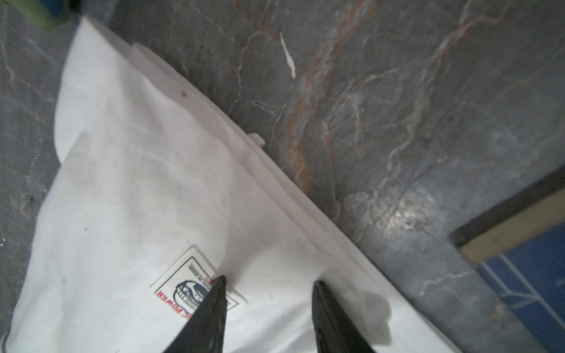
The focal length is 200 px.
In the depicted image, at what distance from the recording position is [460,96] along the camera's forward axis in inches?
2.58

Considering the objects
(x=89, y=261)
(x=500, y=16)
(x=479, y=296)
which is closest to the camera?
(x=500, y=16)

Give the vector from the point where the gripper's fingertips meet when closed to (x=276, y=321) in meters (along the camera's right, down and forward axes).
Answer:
(0.000, 0.016, 0.002)

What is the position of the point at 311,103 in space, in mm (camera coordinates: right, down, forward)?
(14, -26, 77)

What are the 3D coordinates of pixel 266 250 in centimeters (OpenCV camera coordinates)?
(-0.4, 3.2, 9.1)

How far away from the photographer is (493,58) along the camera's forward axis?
6.1cm

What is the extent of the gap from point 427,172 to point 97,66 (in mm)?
138

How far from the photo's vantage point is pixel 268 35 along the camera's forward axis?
74 millimetres

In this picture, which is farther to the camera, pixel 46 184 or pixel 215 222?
pixel 46 184

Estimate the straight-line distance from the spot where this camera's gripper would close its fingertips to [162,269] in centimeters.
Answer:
5.7

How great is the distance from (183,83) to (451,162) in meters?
0.108

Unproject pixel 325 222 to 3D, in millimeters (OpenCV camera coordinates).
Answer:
(22, 19, 87)

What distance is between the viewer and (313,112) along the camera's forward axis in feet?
0.254

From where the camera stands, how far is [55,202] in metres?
0.100

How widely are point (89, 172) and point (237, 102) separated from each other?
0.243ft

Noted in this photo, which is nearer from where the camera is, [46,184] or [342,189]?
[342,189]

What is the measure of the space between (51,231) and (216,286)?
0.316ft

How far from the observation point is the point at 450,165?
71mm

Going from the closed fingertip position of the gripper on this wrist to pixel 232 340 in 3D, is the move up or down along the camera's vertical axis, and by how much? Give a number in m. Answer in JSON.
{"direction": "down", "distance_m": 0.029}

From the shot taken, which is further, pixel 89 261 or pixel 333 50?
pixel 89 261

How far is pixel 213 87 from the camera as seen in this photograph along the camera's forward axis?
0.084 meters

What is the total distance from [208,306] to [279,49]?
0.094m

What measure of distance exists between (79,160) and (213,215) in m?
0.066

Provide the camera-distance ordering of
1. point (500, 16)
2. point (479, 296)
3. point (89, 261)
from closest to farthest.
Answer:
point (500, 16) → point (479, 296) → point (89, 261)

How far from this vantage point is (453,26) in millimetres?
62

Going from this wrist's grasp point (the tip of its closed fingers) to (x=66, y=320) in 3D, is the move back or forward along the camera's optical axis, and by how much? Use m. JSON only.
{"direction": "forward", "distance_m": 0.022}

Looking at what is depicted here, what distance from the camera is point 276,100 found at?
0.261 ft
